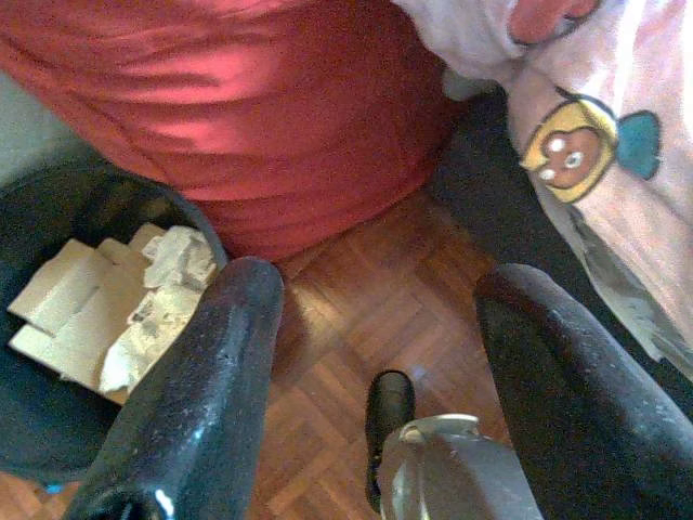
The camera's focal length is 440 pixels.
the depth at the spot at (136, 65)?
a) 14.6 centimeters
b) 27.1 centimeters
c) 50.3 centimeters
b)
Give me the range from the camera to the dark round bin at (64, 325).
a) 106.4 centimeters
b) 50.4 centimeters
b)
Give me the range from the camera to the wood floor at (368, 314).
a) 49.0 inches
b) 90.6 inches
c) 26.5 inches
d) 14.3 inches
c)
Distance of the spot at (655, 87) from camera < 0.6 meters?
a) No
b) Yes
b)
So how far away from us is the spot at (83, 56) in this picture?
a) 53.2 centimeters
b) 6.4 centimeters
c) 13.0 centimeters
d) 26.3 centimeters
d)
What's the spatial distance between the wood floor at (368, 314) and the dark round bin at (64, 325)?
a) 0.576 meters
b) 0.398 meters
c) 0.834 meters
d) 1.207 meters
b)
